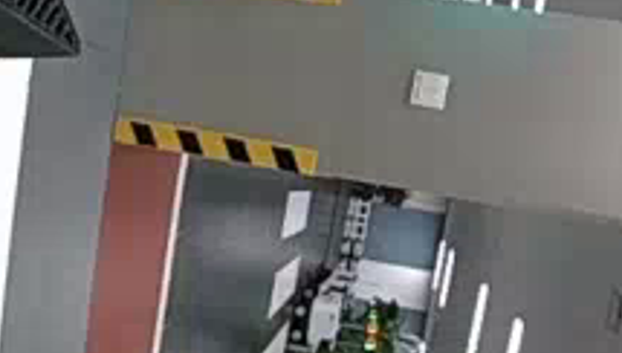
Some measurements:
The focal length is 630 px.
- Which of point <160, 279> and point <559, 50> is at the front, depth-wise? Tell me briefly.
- The nearer to the camera, of point <160, 279> and point <559, 50>, is point <559, 50>.
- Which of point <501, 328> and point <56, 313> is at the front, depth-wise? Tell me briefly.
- The nearer to the camera, of point <501, 328> and point <56, 313>, is point <56, 313>.
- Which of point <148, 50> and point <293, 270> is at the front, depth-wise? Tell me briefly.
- The nearer to the camera, of point <148, 50> and point <293, 270>, is point <148, 50>.
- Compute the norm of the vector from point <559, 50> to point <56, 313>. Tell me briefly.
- A straight line from point <559, 50> to point <56, 313> would be 1.93 m long.
